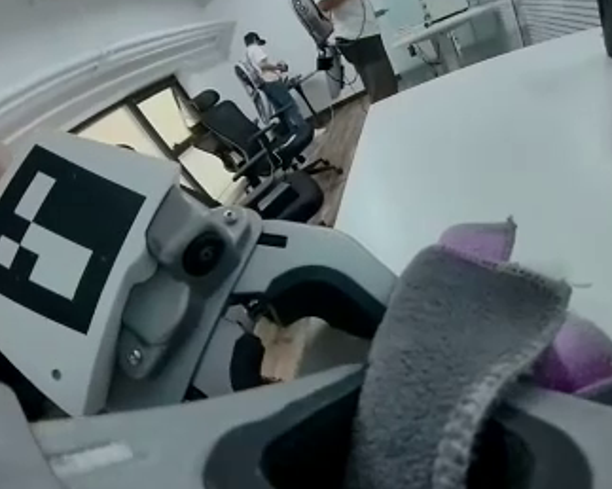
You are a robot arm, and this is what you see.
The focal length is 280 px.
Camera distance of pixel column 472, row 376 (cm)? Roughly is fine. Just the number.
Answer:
7
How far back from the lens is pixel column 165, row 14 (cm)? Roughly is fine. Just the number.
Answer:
318
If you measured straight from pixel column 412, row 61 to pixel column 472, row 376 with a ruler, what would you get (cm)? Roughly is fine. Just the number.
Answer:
345
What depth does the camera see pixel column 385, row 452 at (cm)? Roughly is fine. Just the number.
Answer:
7
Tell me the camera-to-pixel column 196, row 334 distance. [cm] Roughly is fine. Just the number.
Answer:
12
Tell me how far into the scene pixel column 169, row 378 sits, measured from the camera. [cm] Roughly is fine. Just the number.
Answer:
11
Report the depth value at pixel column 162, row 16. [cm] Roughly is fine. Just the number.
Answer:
313
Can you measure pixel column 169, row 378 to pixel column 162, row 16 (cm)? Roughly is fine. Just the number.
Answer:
466
